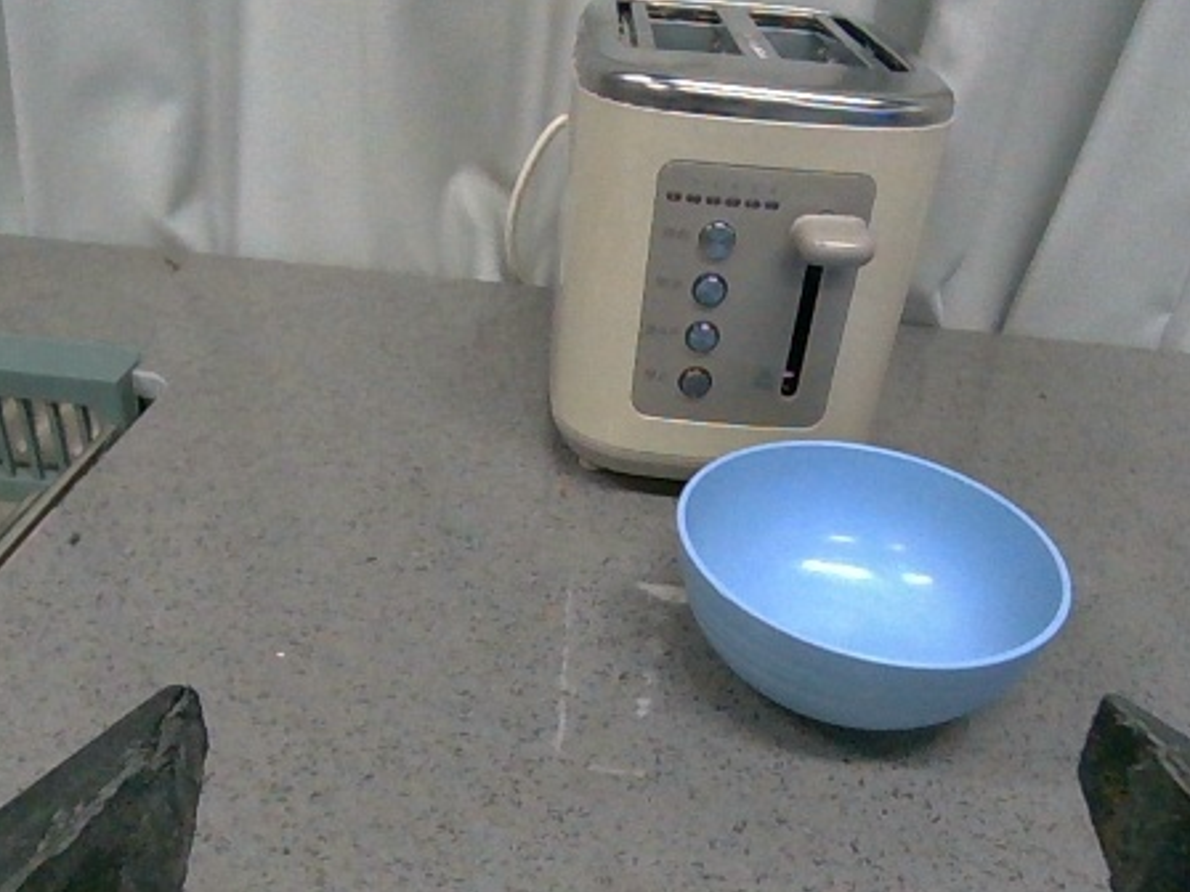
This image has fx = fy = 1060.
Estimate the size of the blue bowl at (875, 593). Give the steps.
Real size ≈ 13.2 cm
Opposite edges: (686, 585), (1069, 585)
Size in the image = 1069 - 686 = 383 px
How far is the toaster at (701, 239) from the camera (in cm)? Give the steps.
Real size ≈ 14.6 cm
Opposite edges: (563, 228), (915, 256)
Size in the image = sqrt((915 - 563)^2 + (256 - 228)^2) = 353 px
Distance from the camera = focal length * real size / size in the image = 1060 * 14.6 / 353 = 43.8 cm
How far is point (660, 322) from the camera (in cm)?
44.3
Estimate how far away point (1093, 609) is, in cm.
44.9
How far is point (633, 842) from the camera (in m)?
0.327
